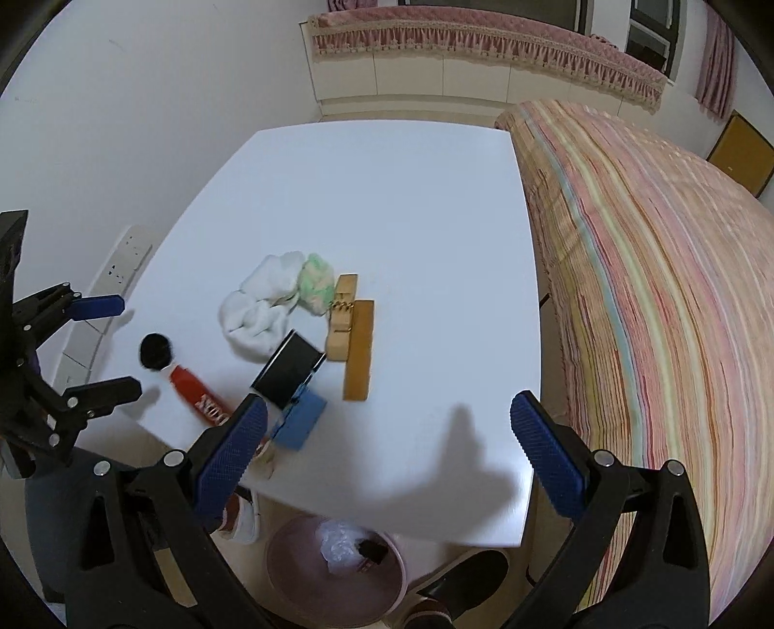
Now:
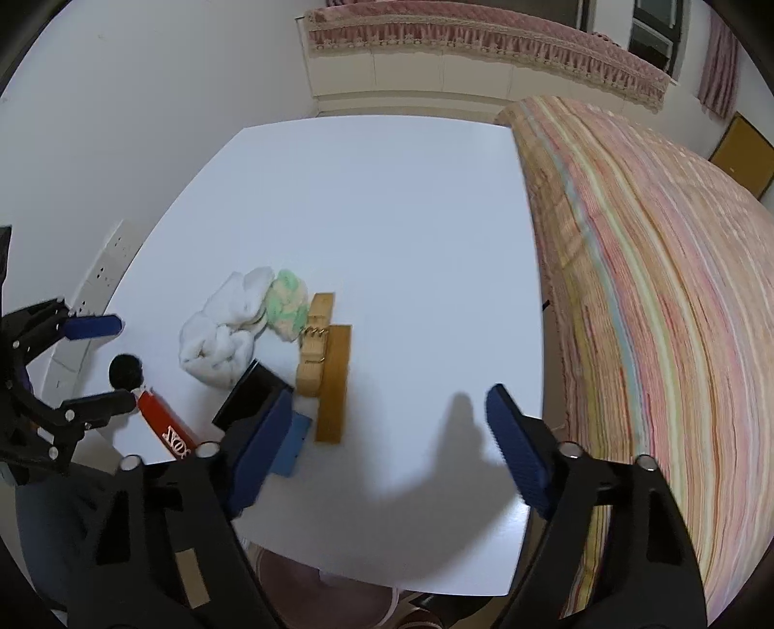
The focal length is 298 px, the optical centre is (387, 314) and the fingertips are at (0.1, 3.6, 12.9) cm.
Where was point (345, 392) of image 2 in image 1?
[369, 357]
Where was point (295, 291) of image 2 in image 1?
[324, 272]
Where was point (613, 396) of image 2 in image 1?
[609, 379]
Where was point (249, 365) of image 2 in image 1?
[286, 334]
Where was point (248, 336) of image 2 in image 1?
[284, 309]
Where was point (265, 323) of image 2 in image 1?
[297, 299]
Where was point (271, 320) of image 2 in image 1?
[303, 296]
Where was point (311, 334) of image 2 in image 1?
[339, 307]
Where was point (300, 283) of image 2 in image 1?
[328, 265]
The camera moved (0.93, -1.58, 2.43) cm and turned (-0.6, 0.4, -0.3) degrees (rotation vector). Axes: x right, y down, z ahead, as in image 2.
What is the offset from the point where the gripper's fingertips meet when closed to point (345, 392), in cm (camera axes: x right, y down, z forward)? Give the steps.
In image 1: (369, 357)
Lens distortion: too large to triangulate
Estimated depth ≈ 13.7 cm
Right of the camera = (x − centre x) × depth ÷ focal length = (345 − 387) × 13.7 ÷ 298 = -1.9 cm
Down from the camera = (y − centre y) × depth ÷ focal length = (392 − 314) × 13.7 ÷ 298 = 3.6 cm
From the fingertips = (right, down, depth) − fingertips = (-1.9, 3.6, 13.7) − (0.1, 3.6, 12.9) = (-2.0, 0.0, 0.8) cm
Between the fingers? maybe
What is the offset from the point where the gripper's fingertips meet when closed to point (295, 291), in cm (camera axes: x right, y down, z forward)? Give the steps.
In image 1: (324, 272)
Lens distortion: small
With the camera's turn undone = (324, 272) rotated by (0.6, -0.4, 0.3) degrees = (322, 268)
Parallax in x = 322 − 295 = 27 px
Pixels from centre = 322 − 387 = -65 px
Depth = (focal length × move right − pixels from centre × move ahead) ÷ parallax = (298 × 0.93 − (-65) × 2.43) ÷ 27 = (277.14 − (-157.95)) ÷ 27 = 435.09 ÷ 27 = 16.1 cm
Right of the camera = (x − centre x) × depth ÷ focal length = (295 − 387) × 16.1 ÷ 298 = -5.0 cm
Down from the camera = (y − centre y) × depth ÷ focal length = (291 − 314) × 16.1 ÷ 298 = -1.2 cm
From the fingertips = (right, down, depth) − fingertips = (-5.0, -1.2, 16.1) − (0.1, 3.6, 12.9) = (-5.1, -4.8, 3.2) cm
Between the fingers? no
